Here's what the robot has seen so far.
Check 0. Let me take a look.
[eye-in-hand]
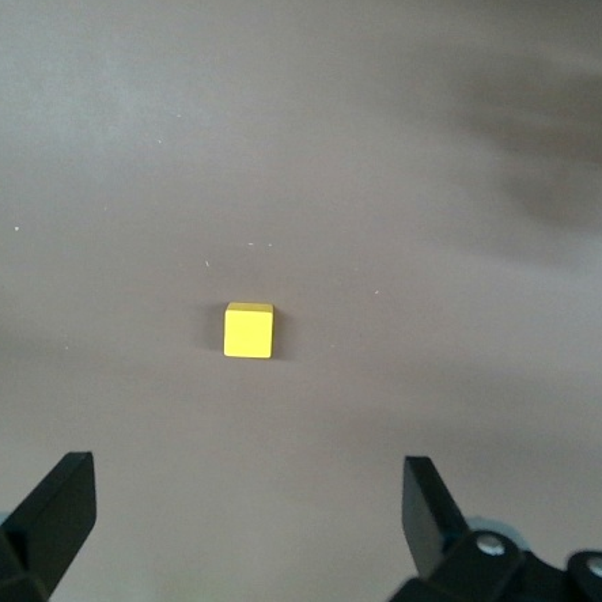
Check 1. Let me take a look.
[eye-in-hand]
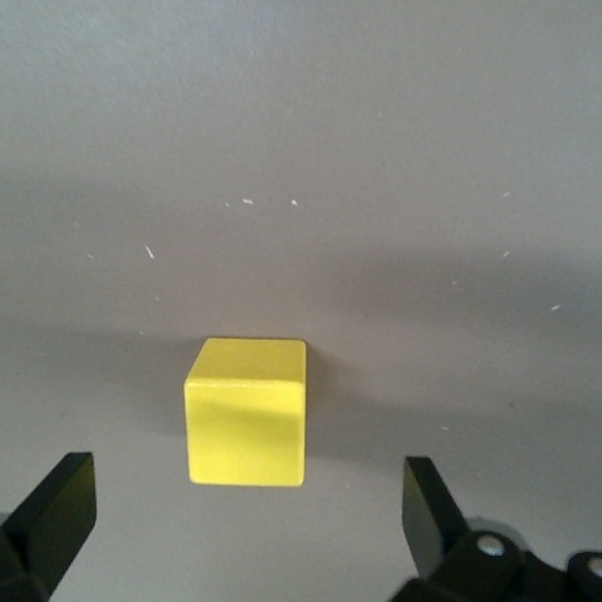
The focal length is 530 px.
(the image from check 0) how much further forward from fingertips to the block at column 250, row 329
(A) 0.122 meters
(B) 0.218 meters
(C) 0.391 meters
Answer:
C
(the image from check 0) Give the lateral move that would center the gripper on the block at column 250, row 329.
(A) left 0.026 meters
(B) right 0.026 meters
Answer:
A
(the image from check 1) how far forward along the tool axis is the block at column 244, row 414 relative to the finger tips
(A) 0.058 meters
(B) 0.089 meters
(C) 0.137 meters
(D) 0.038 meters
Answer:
A
